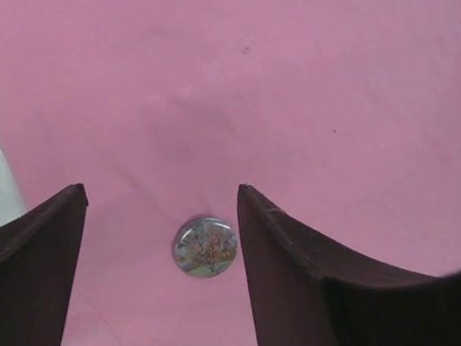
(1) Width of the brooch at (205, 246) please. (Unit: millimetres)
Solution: 44 millimetres
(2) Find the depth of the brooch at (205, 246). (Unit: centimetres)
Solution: 27.4 centimetres
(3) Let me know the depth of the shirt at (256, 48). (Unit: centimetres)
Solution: 27.5 centimetres
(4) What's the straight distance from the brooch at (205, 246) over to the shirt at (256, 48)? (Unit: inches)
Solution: 5.5 inches
